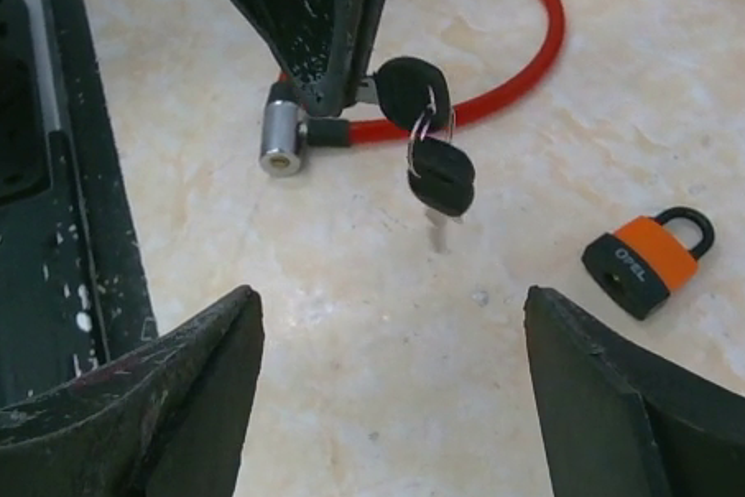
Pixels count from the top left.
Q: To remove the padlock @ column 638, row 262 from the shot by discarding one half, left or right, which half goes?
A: Right
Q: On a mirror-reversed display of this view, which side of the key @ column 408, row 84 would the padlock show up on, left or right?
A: Left
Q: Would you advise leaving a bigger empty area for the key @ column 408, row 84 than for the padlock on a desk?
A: No
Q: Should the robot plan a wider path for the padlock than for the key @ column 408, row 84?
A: Yes
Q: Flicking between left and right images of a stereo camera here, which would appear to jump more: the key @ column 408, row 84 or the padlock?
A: The key
